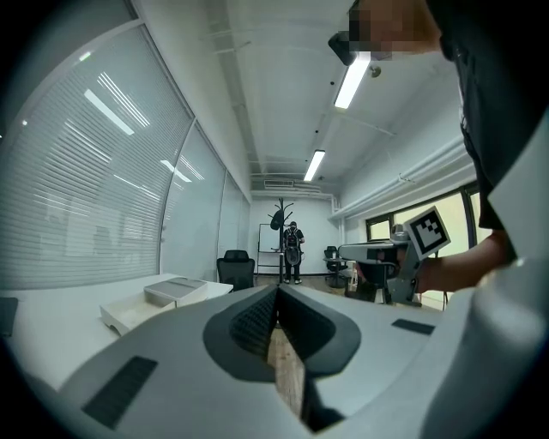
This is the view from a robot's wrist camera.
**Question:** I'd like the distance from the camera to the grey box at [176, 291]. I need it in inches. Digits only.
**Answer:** 16

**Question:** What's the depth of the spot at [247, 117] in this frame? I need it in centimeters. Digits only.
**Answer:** 218

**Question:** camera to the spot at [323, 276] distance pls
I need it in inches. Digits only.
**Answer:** 143

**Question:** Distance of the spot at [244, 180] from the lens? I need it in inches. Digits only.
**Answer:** 126

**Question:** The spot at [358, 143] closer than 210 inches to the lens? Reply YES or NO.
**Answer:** YES

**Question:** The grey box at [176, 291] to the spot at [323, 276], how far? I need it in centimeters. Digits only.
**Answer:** 403

